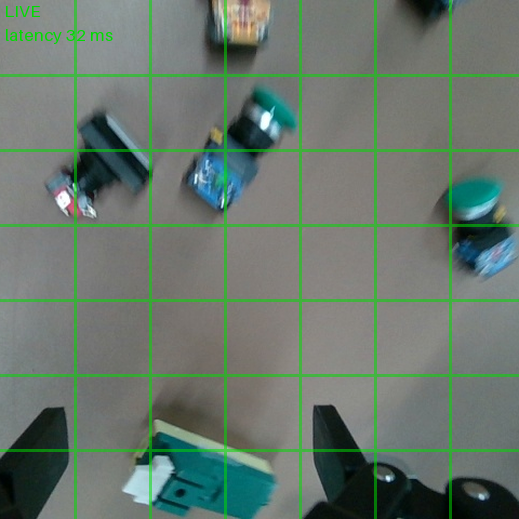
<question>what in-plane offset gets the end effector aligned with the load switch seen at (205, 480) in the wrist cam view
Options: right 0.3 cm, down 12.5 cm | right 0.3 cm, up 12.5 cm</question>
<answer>right 0.3 cm, down 12.5 cm</answer>
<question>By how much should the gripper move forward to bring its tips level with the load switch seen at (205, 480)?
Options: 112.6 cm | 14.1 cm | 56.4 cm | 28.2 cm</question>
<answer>14.1 cm</answer>
